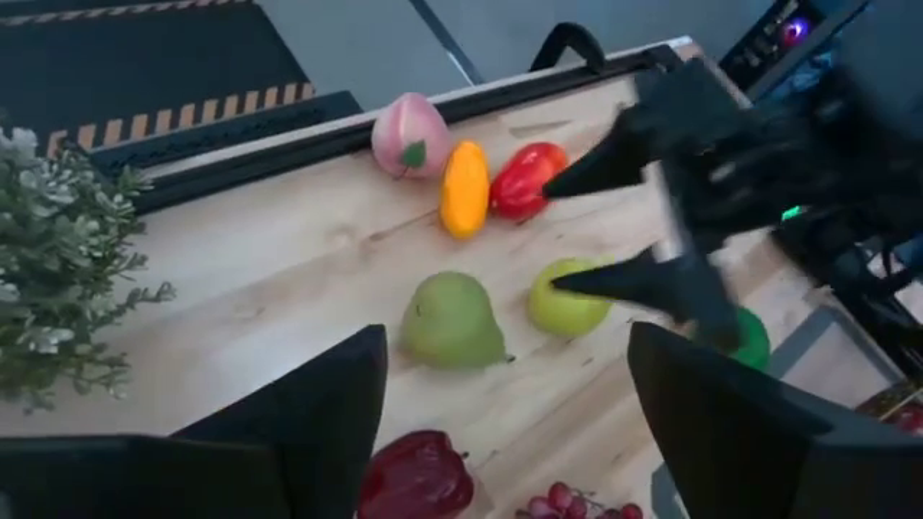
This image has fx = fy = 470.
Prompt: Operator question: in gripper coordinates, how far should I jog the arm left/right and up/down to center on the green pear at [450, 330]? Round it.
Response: Left by 1 inch, down by 5 inches

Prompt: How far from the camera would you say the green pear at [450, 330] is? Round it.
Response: About 14 inches

